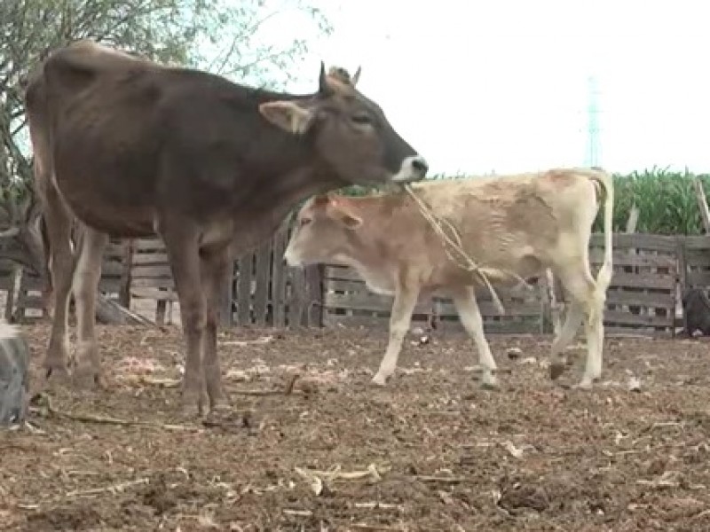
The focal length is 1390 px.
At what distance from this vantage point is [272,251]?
792 inches

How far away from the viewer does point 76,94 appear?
30.3 feet

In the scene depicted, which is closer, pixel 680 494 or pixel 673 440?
pixel 680 494

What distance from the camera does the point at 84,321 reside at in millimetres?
9469

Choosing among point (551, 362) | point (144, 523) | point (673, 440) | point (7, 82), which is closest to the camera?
point (144, 523)

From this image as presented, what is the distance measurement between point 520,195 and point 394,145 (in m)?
2.64

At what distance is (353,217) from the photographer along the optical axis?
36.2ft

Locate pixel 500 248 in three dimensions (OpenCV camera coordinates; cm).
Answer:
(113, -13, 1080)

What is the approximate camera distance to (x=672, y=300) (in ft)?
63.3

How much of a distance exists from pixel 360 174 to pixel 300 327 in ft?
35.8

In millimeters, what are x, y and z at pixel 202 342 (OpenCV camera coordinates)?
(-881, 444, 8047)

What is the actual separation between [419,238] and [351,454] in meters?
4.70

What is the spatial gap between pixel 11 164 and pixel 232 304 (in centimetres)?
370

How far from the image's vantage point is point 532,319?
19344mm

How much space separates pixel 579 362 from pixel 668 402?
3.82m

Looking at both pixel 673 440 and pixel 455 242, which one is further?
pixel 455 242

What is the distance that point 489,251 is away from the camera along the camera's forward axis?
10.8 m

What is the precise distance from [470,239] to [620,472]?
5.16 m

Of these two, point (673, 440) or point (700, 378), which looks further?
point (700, 378)

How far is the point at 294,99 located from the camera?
8297 mm

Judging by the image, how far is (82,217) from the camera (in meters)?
8.91

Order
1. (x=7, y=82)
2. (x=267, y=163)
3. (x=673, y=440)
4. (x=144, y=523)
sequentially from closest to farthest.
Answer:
(x=144, y=523), (x=673, y=440), (x=267, y=163), (x=7, y=82)

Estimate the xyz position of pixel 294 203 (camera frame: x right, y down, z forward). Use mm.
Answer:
(-372, -383, 8508)
